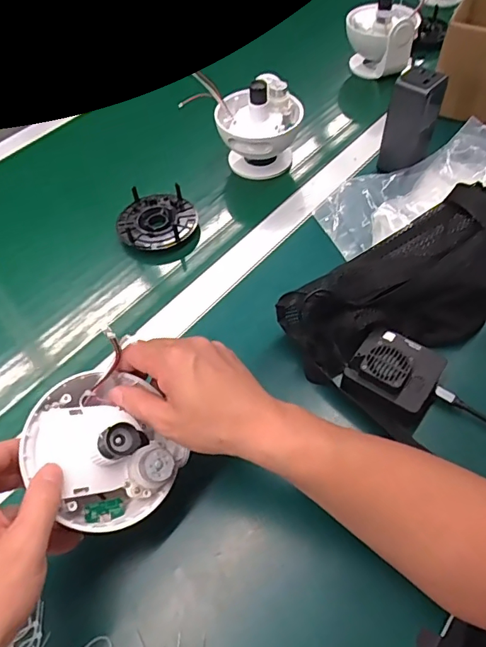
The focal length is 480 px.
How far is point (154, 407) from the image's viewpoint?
14.12 inches

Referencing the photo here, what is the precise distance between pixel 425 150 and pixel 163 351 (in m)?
0.462

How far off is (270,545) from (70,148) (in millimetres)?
672

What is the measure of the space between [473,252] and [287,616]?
364 mm

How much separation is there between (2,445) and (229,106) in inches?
20.30

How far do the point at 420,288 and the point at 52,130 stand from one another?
24.19 inches

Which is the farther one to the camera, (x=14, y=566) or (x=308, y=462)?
(x=308, y=462)

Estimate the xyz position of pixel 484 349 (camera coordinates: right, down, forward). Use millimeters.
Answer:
(253, 28, 501)

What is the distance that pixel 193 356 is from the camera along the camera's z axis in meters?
0.348

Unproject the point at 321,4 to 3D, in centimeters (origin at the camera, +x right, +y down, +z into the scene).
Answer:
(13.1, -53.2, 80.1)

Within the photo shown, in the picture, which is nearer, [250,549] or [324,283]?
[250,549]

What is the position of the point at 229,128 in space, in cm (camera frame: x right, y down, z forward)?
(-1.7, -25.1, 62.2)

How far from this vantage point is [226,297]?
556 mm

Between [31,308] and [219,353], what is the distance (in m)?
0.687

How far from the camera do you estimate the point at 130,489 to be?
364 mm

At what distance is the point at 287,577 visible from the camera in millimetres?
382

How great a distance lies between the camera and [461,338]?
1.620ft

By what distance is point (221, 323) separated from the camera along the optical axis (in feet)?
1.765

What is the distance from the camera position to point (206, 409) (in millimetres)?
338

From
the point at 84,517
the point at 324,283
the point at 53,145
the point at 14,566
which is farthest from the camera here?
the point at 53,145

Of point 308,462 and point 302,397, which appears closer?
point 308,462

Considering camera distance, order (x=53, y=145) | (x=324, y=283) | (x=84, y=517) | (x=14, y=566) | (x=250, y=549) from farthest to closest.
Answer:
(x=53, y=145), (x=324, y=283), (x=250, y=549), (x=84, y=517), (x=14, y=566)

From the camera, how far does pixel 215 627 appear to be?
36.8cm
